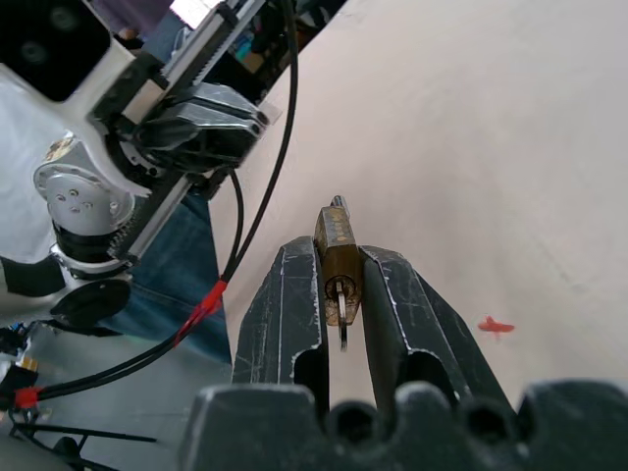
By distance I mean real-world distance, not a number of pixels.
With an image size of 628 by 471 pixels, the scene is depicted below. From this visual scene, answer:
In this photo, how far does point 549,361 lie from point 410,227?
0.111 m

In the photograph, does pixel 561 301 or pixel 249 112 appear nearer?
pixel 249 112

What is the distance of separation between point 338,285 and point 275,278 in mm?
21

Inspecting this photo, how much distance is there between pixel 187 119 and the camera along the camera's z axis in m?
0.135

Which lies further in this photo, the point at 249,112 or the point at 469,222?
the point at 469,222

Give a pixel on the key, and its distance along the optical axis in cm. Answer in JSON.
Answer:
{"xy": [342, 316], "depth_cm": 9.4}

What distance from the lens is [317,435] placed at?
0.169 feet

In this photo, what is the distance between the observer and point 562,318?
0.160 meters

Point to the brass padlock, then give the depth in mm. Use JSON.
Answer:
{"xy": [339, 265], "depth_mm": 93}

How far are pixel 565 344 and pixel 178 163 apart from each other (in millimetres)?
174

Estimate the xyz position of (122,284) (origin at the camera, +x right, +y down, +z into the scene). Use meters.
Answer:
(-0.165, 0.044, 0.341)

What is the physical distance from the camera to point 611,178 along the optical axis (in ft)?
0.573

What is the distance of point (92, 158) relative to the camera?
183 mm

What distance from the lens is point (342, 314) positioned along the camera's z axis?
0.093 meters

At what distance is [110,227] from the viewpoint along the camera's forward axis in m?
0.284

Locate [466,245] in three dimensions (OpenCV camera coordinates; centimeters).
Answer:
(8.4, 0.6, 21.0)

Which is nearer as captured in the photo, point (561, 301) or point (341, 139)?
point (561, 301)

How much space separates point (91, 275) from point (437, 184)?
0.277 meters

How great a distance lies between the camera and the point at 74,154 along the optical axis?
0.237 metres
